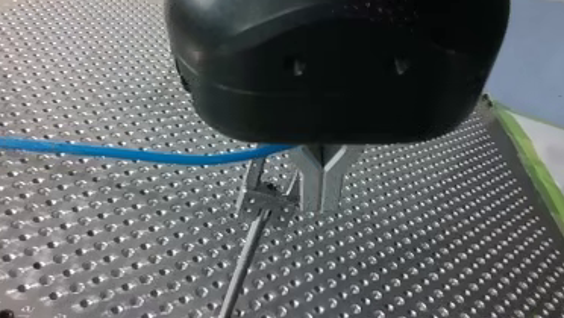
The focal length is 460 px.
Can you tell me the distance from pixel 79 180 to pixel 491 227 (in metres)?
0.43

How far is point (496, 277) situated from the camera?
44.3 centimetres

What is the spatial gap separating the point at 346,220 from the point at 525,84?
801 millimetres

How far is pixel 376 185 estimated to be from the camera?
1.695ft

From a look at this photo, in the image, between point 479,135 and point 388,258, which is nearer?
point 388,258

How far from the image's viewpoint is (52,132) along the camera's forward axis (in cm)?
42.9

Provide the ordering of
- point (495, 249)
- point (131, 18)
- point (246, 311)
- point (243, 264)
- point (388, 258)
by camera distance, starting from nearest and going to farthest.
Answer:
point (243, 264) → point (246, 311) → point (388, 258) → point (495, 249) → point (131, 18)

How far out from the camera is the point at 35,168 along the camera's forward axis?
38.6 cm

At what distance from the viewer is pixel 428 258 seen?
0.44 m

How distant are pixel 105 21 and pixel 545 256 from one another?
63.4 centimetres

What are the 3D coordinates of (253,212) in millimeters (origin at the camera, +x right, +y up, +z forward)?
(-16, -30, 256)

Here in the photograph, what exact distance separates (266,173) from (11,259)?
0.786 feet

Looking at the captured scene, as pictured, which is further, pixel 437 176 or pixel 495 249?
pixel 437 176

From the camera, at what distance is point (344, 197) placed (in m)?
0.48

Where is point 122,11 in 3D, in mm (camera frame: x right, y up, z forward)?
(-242, 223, 709)

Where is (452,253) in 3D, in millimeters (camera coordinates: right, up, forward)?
(169, -94, 455)

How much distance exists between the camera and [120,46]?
61.2 cm

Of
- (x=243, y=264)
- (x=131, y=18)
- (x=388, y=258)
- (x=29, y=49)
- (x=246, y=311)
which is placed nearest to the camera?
(x=243, y=264)

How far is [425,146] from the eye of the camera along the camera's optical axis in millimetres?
630

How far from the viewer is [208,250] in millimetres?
367

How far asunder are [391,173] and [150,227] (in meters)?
0.30

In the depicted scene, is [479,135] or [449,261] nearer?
[449,261]

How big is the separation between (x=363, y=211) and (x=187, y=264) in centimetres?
19.7
